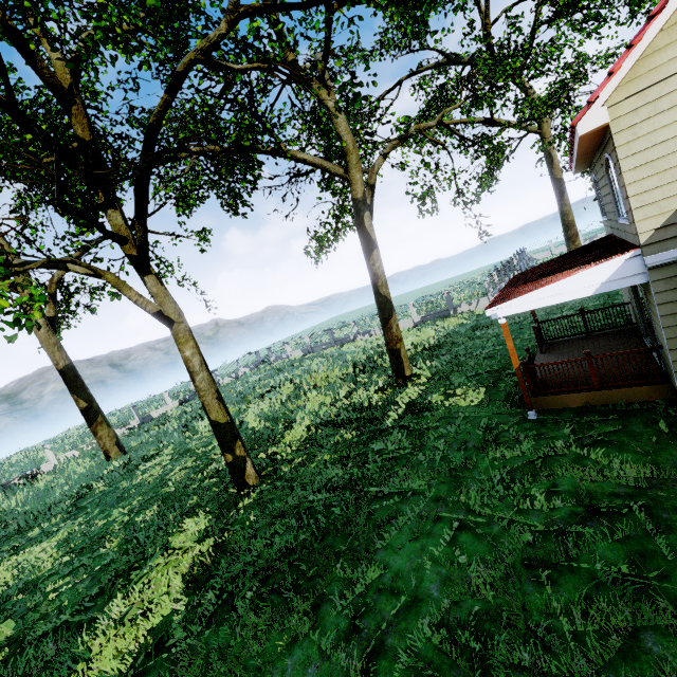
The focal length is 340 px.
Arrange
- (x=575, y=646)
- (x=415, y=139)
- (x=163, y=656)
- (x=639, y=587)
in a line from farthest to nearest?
(x=415, y=139) > (x=163, y=656) > (x=639, y=587) > (x=575, y=646)

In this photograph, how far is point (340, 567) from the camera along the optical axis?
6426mm

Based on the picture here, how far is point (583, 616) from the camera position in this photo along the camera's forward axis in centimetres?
423

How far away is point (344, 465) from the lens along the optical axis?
33.6 ft

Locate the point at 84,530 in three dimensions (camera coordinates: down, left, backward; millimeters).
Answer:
(7170, 9500, -12641)

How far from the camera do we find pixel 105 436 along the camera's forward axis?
70.1ft

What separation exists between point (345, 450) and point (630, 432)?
288 inches

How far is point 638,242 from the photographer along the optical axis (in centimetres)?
687

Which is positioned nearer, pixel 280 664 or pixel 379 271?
pixel 280 664

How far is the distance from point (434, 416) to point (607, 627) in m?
7.44

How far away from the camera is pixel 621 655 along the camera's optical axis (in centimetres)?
374

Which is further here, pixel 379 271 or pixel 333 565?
pixel 379 271

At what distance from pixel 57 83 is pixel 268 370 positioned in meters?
28.6

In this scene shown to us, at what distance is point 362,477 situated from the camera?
363 inches

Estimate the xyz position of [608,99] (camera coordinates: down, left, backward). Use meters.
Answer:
(-4.55, -5.16, -6.46)

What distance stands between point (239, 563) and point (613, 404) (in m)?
9.62

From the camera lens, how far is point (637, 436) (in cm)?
696

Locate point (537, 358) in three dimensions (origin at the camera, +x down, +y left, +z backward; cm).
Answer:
(69, -702, -1192)

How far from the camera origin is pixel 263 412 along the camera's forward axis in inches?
725

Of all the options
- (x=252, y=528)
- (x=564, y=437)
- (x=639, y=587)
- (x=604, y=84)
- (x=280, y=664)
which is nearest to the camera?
(x=639, y=587)

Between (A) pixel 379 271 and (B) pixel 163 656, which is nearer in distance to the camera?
(B) pixel 163 656

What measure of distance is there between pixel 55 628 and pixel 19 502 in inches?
633

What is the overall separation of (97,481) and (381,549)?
18577 mm
